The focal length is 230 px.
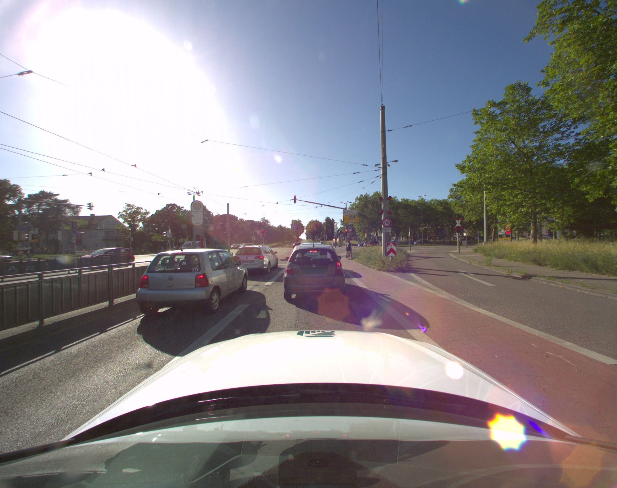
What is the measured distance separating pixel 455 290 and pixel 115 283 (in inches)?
379

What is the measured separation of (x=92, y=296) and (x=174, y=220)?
68147 millimetres

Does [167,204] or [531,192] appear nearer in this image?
[531,192]

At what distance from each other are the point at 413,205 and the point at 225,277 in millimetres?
83484

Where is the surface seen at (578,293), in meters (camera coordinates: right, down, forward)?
(7.77, 1.47, 6.76)

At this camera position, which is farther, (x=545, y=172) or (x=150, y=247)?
(x=150, y=247)

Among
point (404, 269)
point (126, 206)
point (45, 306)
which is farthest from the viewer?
point (126, 206)

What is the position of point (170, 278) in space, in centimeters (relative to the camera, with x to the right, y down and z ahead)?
(-303, 75, 491)

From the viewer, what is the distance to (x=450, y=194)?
159ft

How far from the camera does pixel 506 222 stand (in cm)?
2254

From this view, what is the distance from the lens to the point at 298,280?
234 inches

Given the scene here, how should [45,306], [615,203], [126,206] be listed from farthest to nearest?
[126,206] → [615,203] → [45,306]

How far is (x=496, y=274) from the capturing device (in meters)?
10.7

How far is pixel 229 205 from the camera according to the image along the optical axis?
580 inches

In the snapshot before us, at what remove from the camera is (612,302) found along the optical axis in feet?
18.9

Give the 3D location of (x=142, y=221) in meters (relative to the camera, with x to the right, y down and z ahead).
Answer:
(-47.69, -5.98, 64.59)

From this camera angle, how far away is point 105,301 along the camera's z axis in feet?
18.2

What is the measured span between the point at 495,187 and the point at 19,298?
2595 cm

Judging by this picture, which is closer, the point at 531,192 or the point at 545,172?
the point at 545,172

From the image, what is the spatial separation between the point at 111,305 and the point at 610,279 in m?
15.3

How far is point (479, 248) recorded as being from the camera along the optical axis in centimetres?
2431

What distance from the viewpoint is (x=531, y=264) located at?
12.9 m

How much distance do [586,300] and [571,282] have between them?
2.54m
